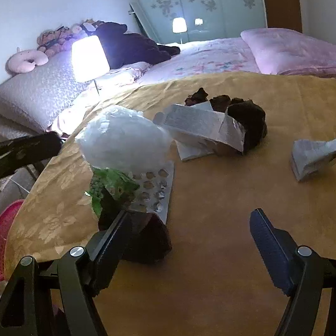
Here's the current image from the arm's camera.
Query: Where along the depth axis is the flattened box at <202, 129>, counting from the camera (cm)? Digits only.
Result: 19.8
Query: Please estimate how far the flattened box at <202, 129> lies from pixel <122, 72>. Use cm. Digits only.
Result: 112.5
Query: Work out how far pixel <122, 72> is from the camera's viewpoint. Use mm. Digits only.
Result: 1113
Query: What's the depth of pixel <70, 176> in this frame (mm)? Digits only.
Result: 258
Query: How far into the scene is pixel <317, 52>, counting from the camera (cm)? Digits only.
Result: 61.1
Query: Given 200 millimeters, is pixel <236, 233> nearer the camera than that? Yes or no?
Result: yes
